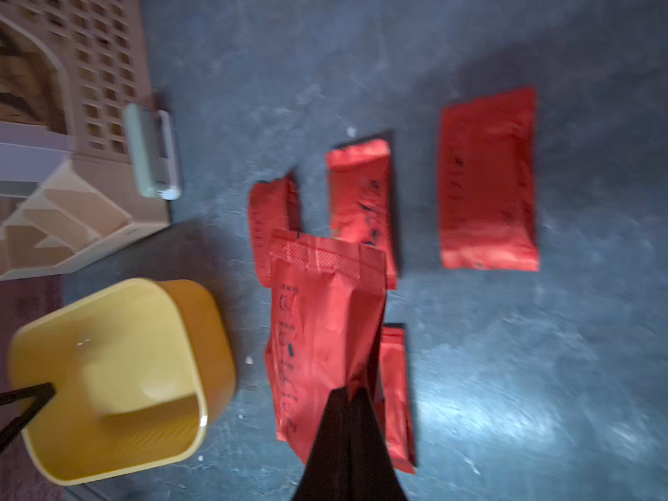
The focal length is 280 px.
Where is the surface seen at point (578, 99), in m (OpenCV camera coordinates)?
(0.148, -0.085, 0.162)

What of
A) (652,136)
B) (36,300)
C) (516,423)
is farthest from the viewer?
(36,300)

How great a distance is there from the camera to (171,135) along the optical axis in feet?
1.262

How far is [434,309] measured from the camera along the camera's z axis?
212 millimetres

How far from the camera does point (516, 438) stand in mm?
184

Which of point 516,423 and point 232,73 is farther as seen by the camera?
point 232,73

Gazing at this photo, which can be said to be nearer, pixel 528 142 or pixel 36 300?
pixel 528 142

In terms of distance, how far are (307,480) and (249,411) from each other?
0.304 meters

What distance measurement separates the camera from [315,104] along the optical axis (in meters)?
0.267

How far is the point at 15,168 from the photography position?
0.310m

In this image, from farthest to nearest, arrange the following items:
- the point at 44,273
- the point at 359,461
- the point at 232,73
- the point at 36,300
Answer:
1. the point at 36,300
2. the point at 44,273
3. the point at 232,73
4. the point at 359,461

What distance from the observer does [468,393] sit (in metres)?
0.199

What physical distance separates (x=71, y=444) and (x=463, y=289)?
0.470 metres

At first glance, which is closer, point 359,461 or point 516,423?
point 359,461

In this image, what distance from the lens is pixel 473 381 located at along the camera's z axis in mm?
198

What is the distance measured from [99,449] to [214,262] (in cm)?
24.3

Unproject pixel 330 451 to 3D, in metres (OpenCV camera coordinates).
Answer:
(-0.001, 0.045, 0.068)

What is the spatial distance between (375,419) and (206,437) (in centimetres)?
38.1

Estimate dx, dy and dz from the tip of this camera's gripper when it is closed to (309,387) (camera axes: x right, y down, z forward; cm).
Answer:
(-1.3, -0.5, 0.3)

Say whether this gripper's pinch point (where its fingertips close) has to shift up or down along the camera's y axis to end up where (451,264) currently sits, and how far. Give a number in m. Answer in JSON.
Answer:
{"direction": "up", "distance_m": 0.041}

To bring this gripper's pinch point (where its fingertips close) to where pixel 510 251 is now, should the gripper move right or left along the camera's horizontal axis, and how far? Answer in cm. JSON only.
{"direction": "right", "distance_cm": 11.1}

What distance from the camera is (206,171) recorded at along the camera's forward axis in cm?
35.7

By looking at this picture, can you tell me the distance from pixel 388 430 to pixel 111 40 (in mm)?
539

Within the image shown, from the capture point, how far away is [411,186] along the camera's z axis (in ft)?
0.721

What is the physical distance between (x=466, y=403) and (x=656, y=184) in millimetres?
168

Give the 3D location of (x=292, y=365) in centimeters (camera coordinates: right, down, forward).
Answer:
(-1.5, 4.0, 10.6)

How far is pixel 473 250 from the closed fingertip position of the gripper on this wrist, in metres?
0.141
